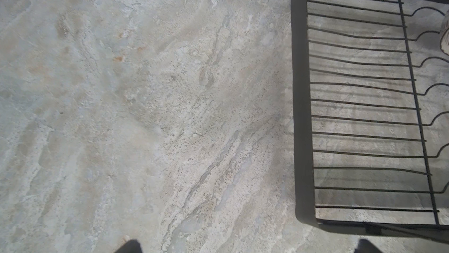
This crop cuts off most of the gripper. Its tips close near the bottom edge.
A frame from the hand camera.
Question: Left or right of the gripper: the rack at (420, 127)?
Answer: Going by the photo, right.

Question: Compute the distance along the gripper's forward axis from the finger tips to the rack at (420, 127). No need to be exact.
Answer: 18cm from the fingertips.

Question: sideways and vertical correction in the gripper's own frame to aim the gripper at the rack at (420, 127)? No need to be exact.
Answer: It's 21cm to the right and 4cm down.

